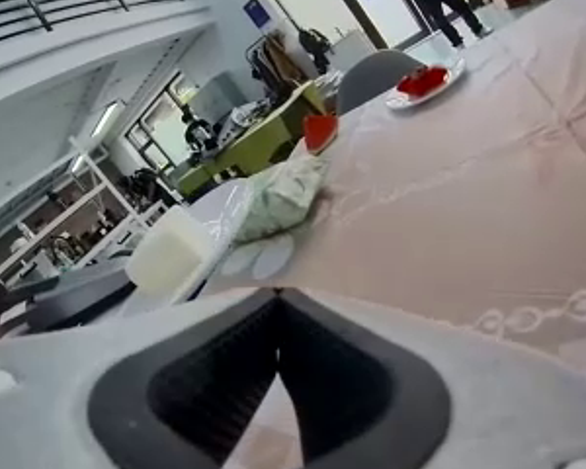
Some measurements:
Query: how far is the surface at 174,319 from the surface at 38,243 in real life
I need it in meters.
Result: 3.01
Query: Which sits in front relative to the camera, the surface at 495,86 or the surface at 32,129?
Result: surface at 495,86
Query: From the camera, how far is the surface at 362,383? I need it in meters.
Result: 0.08
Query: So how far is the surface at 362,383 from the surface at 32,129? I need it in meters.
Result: 4.68
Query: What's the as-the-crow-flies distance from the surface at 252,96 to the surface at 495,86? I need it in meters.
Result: 4.93
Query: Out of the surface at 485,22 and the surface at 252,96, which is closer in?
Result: surface at 485,22
